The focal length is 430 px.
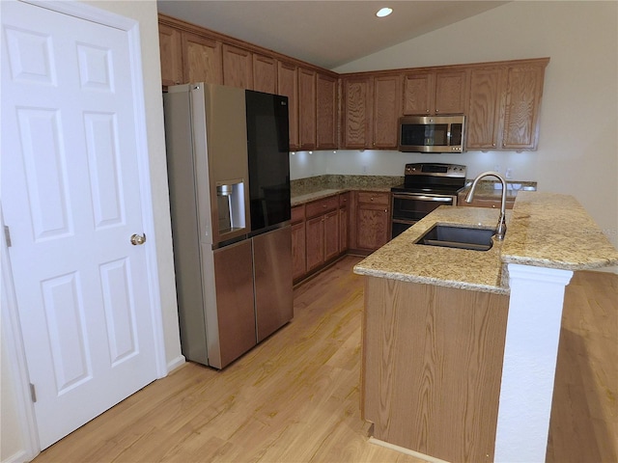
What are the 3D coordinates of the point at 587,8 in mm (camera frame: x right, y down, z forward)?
(2815, -2259, 4301)

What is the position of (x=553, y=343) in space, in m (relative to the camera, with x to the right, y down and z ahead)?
(0.84, 0.39, 1.46)

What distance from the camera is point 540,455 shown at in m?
1.59

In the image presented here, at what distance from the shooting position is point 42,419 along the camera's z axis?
6.68 feet

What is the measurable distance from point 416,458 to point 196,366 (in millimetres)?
1503

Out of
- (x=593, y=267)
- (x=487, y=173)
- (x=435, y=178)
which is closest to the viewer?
(x=593, y=267)

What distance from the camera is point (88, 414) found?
7.38ft

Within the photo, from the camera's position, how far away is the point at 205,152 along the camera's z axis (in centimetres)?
244

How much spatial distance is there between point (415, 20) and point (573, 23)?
1.61 m

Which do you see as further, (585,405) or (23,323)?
(585,405)

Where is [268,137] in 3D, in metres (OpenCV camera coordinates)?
(-0.27, -0.64, 2.91)

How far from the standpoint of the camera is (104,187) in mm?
2215

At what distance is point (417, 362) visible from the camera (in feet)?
6.22

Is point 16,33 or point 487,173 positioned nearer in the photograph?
point 16,33

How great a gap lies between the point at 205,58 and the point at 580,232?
102 inches

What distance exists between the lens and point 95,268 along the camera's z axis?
2.21 meters

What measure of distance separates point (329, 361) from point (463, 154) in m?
3.28

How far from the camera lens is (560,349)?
302 cm

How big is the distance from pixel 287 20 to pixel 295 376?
2.77 m

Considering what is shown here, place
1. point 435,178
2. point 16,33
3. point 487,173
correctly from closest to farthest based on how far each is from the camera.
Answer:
point 16,33 → point 487,173 → point 435,178

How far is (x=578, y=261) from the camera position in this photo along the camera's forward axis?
1.25 metres

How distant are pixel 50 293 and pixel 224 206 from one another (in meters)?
1.06

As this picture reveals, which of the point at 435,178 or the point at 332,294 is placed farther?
the point at 435,178
